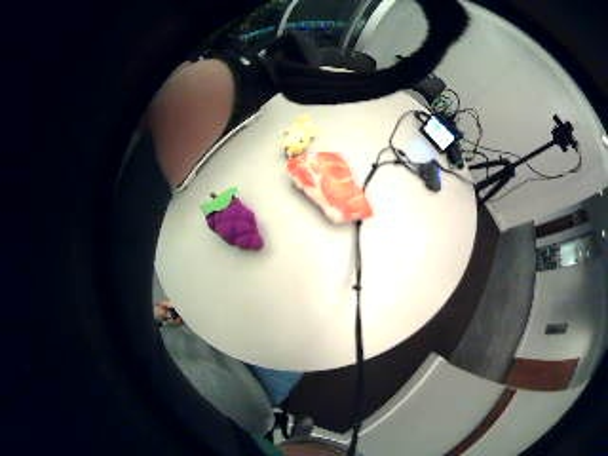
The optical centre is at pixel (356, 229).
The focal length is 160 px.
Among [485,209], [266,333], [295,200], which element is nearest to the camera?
[266,333]

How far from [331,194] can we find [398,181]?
7.44 inches

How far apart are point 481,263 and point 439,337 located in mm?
989

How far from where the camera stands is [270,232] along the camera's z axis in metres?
0.260

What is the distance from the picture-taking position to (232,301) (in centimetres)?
20.4

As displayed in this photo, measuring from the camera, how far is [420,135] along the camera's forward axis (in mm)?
474

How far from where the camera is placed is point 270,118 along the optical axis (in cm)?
33.6

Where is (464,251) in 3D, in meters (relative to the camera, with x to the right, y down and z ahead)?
(0.308, 0.062, 0.372)

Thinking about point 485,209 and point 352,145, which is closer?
point 352,145

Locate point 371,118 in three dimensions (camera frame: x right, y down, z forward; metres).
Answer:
(0.050, -0.370, 0.431)

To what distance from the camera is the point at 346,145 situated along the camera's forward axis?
36.5 centimetres

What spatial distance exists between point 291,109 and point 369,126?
0.258 meters

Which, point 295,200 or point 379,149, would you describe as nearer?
point 295,200

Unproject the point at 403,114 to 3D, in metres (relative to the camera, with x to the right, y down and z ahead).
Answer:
(0.185, -0.451, 0.482)

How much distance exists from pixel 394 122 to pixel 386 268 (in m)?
0.492

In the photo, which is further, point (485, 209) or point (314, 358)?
point (485, 209)

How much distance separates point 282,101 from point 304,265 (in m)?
0.537

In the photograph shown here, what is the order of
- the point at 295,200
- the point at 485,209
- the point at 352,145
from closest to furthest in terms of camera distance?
the point at 295,200 < the point at 352,145 < the point at 485,209

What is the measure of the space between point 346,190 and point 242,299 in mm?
283

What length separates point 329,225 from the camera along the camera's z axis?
0.965ft

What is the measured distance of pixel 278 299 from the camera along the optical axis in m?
0.231

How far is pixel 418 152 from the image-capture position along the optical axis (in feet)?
1.435

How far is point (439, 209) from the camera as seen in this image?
38.7 cm
